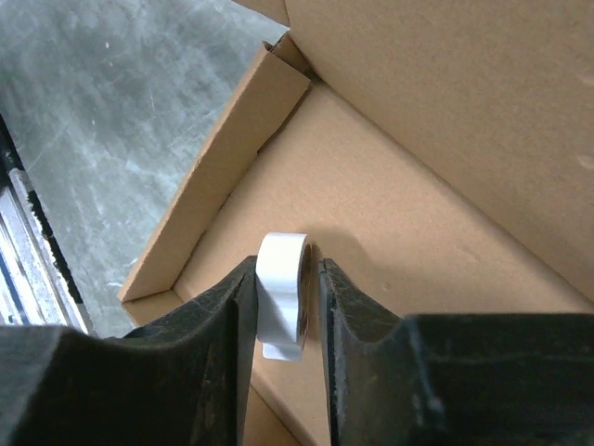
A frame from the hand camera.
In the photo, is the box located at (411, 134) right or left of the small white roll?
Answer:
right
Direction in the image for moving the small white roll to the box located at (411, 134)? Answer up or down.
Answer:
up
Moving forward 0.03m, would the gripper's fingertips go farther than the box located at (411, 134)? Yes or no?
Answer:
yes
